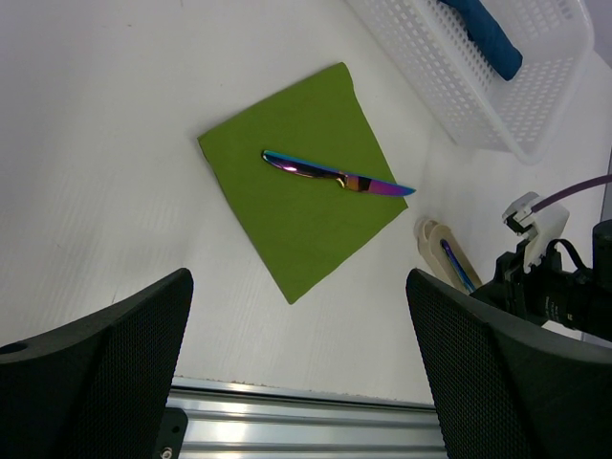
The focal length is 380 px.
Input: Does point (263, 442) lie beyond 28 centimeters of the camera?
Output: Yes.
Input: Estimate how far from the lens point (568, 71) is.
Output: Around 50.7 centimeters.
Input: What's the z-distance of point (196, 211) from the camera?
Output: Around 35.3 centimeters.
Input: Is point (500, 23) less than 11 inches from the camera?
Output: No.
